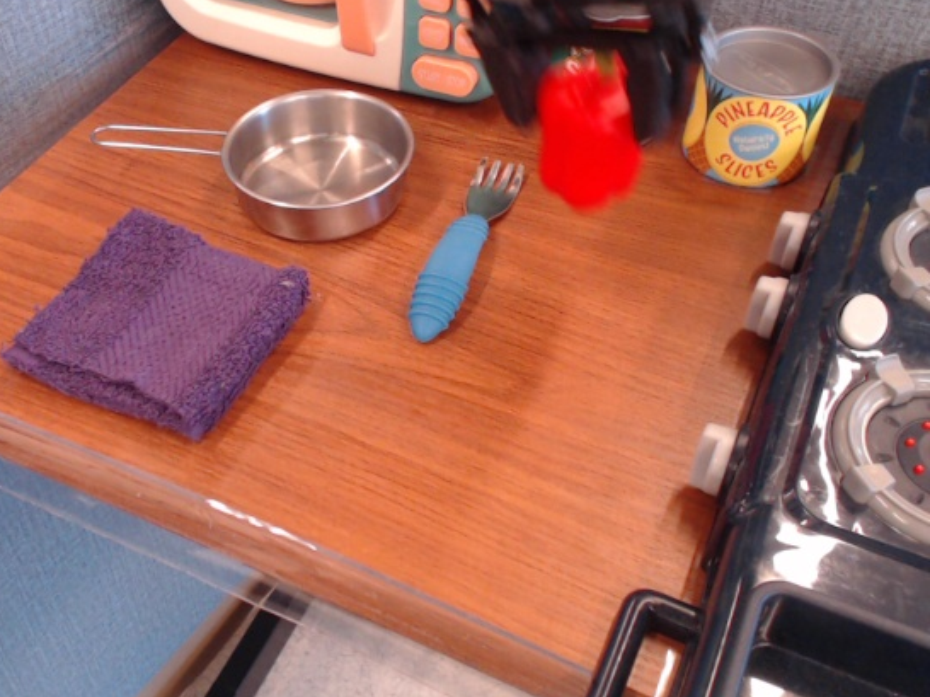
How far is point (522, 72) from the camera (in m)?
0.431
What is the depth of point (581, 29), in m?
0.402
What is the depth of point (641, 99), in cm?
39.6
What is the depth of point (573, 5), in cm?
38.3
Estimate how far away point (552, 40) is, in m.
0.411
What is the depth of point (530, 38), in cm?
41.6
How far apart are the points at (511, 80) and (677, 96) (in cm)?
6.6
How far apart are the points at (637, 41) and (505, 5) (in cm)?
5.8
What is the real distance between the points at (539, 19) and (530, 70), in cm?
2.7
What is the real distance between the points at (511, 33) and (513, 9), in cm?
1.2
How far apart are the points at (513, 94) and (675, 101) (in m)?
0.065
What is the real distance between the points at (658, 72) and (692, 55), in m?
0.013
